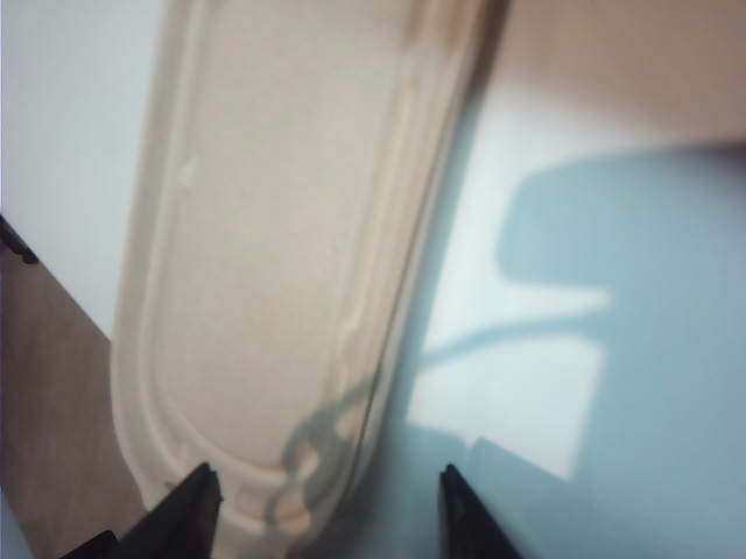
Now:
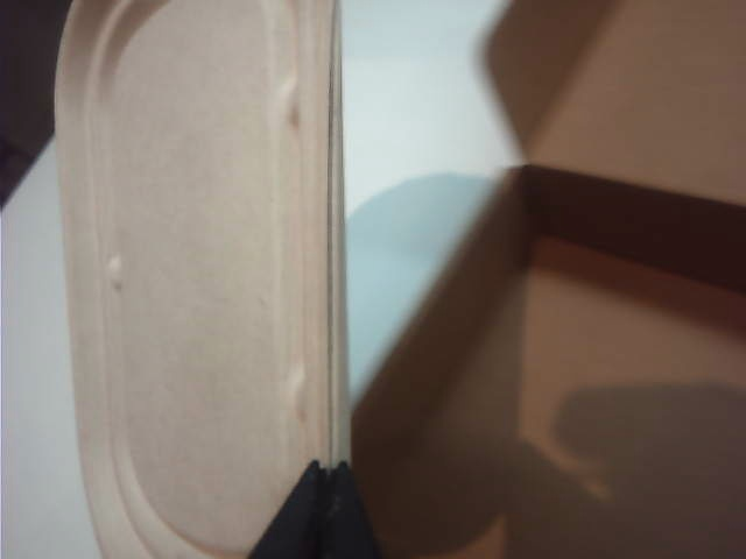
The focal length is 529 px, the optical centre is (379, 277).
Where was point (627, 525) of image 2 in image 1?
out of view
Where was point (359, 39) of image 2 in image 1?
out of view
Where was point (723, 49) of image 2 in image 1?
out of view
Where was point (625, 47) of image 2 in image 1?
out of view
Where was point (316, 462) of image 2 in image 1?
on the gripper
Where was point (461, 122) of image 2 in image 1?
out of view
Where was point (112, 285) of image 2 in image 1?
moved
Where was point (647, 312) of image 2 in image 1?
out of view
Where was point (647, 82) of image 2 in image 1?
out of view
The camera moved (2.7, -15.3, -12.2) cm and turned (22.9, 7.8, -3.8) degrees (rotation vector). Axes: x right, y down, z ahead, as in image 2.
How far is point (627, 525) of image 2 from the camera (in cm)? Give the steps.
In image 1: out of view, so can't triangulate
Depth by eye ~ 21.2 cm
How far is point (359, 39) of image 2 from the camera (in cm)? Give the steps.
In image 1: out of view, so can't triangulate
Depth by eye ~ 46.2 cm
